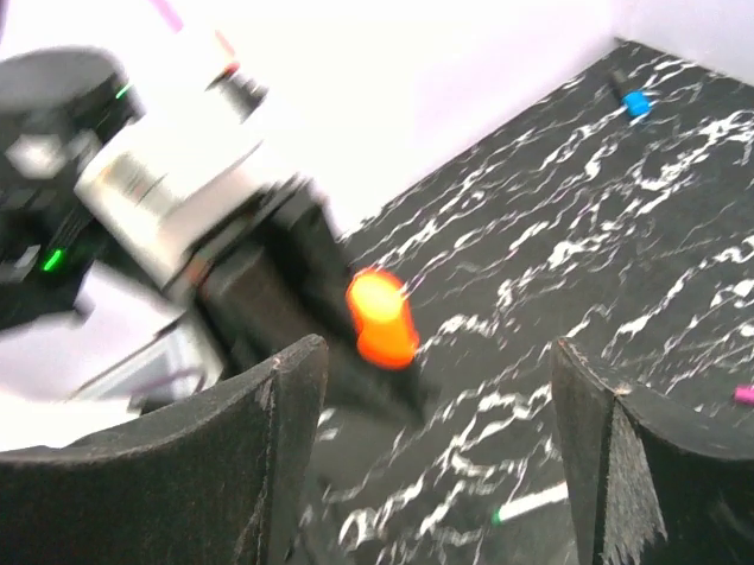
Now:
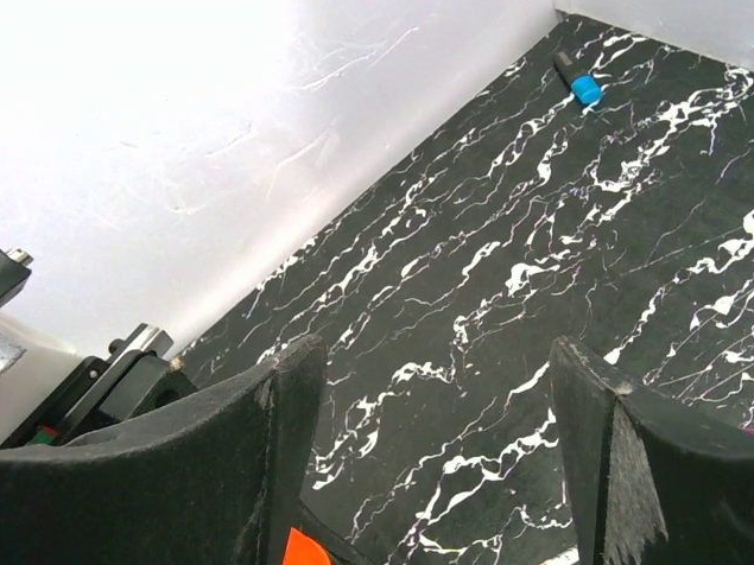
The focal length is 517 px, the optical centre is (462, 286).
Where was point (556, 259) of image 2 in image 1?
[595, 241]
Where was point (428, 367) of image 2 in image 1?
[472, 322]
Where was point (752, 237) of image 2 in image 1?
out of view
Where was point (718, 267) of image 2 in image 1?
[742, 257]
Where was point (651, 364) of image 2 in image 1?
[673, 332]
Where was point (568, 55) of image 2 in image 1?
[622, 74]
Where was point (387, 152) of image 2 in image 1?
[451, 144]
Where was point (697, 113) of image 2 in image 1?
[735, 130]
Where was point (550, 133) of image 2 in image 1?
[600, 138]
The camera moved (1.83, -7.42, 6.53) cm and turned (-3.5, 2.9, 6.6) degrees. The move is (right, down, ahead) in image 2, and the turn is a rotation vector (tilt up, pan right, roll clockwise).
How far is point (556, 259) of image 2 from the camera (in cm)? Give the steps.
Same point in image 1: (595, 241)
Lens distortion: small
With the camera's turn undone = (595, 241) rotated by (3.5, -2.9, -6.6) degrees = (561, 196)
Shift in y = 196 - 259 = -63 px
Pixels from centre = 196 - 286 = -90 px
Depth = (focal length * move down - pixels from centre * move ahead) / shift = (517 * (-7.42) - (-90) * 6.53) / (-63) = (-3836.14 - (-587.7)) / (-63) = -3248.44 / (-63) = 51.6 cm
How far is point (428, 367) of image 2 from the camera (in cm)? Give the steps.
Same point in image 1: (472, 322)
Lens distortion: small
With the camera's turn undone = (472, 322) rotated by (3.5, -2.9, -6.6) degrees = (448, 291)
Shift in y = 291 - 367 = -76 px
Pixels from centre = 291 - 286 = 5 px
Depth = (focal length * move down - pixels from centre * move ahead) / shift = (517 * (-7.42) - 5 * 6.53) / (-76) = (-3836.14 - 32.65) / (-76) = -3868.79 / (-76) = 50.9 cm
